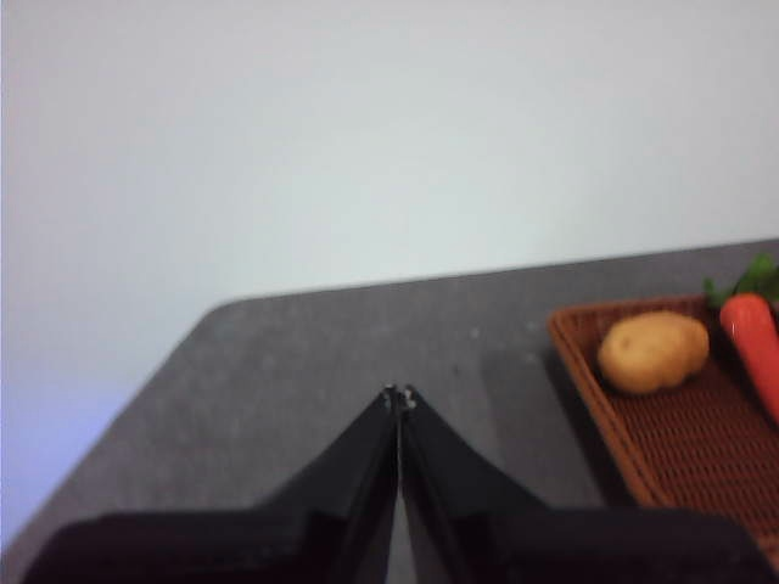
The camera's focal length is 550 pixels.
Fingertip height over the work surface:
20 centimetres
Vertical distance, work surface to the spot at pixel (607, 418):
6 centimetres
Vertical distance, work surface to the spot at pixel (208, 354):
0 centimetres
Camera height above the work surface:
27 centimetres
